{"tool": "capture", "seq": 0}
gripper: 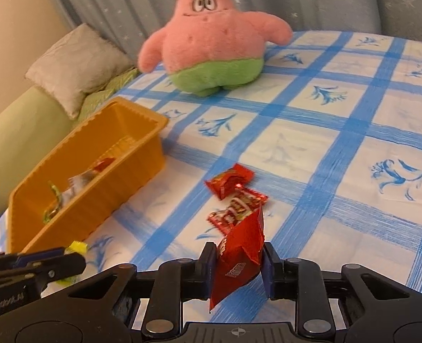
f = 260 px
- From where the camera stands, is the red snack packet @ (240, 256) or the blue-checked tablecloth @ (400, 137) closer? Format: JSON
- {"answer": "red snack packet"}
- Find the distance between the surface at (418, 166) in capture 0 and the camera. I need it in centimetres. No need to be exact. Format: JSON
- {"answer_cm": 20}
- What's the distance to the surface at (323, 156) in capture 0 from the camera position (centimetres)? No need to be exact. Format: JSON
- {"answer_cm": 26}
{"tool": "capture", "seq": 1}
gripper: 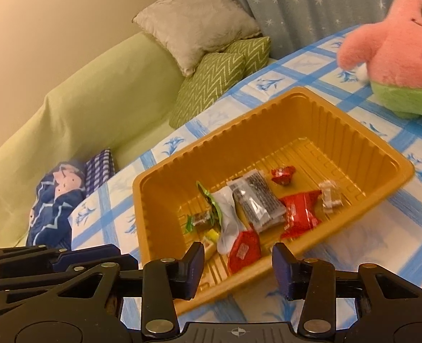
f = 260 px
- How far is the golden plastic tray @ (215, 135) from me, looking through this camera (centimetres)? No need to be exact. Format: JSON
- {"answer_cm": 35}
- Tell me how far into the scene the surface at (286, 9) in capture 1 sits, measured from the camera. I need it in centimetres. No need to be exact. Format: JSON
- {"answer_cm": 92}
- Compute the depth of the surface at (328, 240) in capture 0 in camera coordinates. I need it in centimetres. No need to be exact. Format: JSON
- {"answer_cm": 20}
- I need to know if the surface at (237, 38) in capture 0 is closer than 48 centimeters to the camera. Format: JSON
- {"answer": true}
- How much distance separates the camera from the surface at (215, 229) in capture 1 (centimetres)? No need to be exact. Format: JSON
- {"answer_cm": 32}
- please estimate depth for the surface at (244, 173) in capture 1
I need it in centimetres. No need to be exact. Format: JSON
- {"answer_cm": 37}
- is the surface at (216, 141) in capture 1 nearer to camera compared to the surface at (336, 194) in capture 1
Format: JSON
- {"answer": false}
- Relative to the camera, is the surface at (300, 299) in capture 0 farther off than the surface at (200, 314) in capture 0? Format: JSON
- {"answer": false}
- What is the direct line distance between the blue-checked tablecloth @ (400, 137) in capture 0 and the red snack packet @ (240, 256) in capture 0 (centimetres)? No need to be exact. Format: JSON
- {"answer_cm": 23}
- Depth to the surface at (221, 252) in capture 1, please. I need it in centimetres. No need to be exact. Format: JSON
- {"answer_cm": 27}
